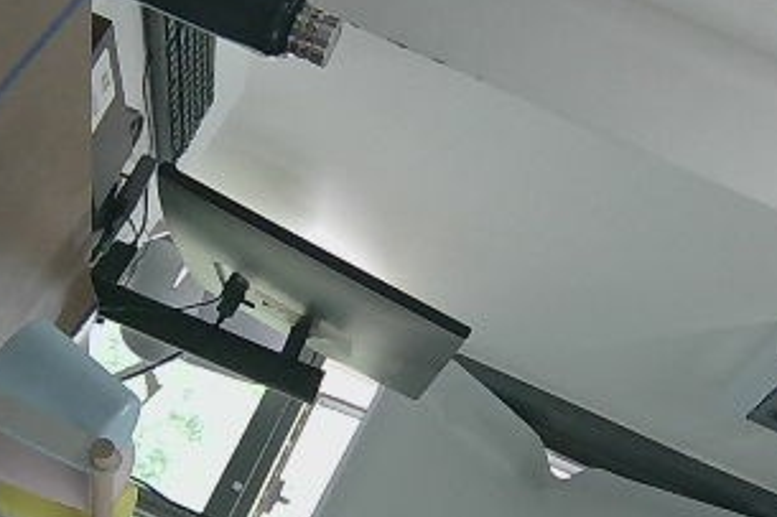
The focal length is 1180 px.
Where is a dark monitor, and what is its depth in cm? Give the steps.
Location: (322, 301)
Edge pixels: (163, 220), (438, 370)
Size in the image = sqrt((438 - 163)**2 + (370 - 220)**2) = 313 px
Real size ~ 31.7 cm
Depth = focal length * real size / size in the image = 1180 * 31.7 / 313 = 119.5 cm
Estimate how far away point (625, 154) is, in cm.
239.6
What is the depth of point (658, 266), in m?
2.614
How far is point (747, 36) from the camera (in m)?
2.457
